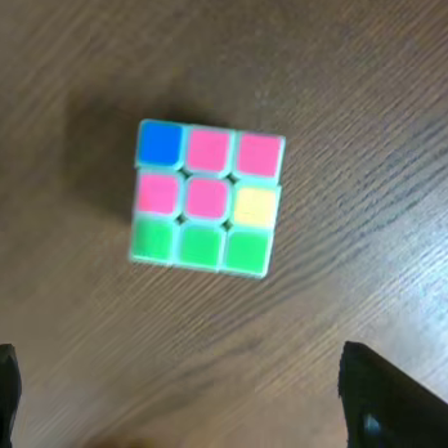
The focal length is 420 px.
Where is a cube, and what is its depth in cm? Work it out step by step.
Pixel: (207, 189)
Edges: (195, 270), (214, 128)
Size in the image = sqrt((214 - 195)**2 + (270 - 128)**2) = 143 px
Real size ~ 5.6 cm
Distance = focal length * real size / size in the image = 420 * 5.6 / 143 = 16.4 cm
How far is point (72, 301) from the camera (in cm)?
23.5
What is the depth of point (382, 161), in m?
0.211
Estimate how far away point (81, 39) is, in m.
0.215
